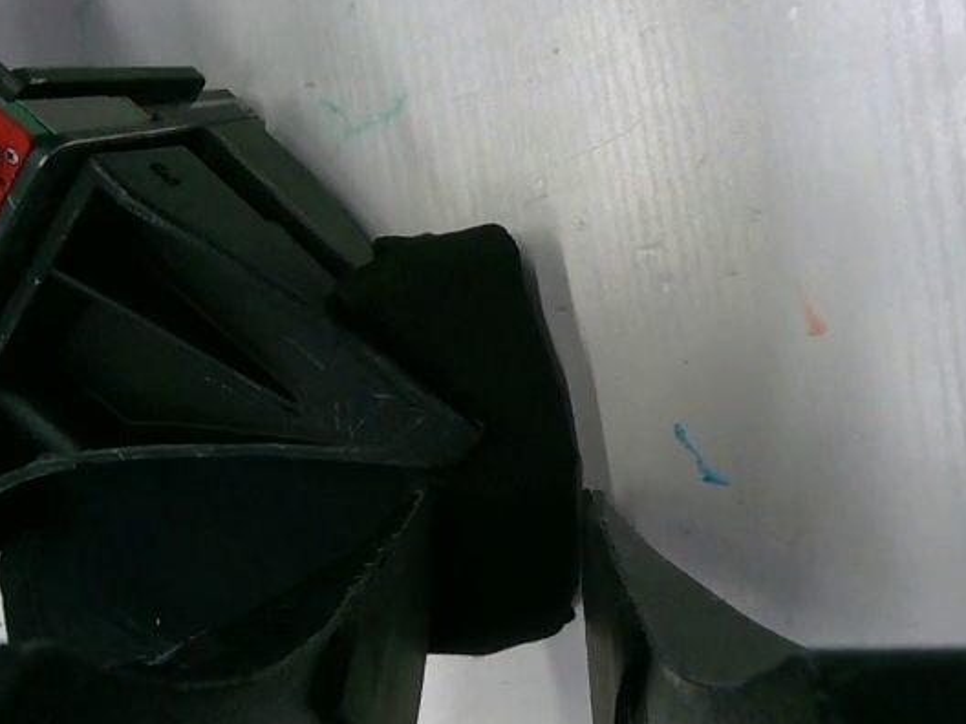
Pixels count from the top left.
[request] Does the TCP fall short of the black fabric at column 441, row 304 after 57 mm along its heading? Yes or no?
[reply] no
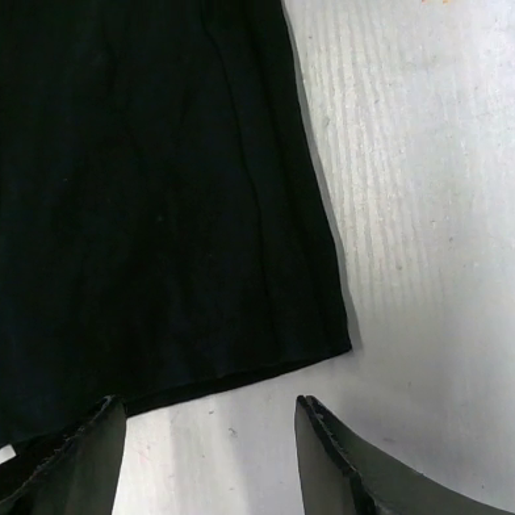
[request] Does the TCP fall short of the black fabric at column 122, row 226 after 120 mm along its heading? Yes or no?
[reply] no
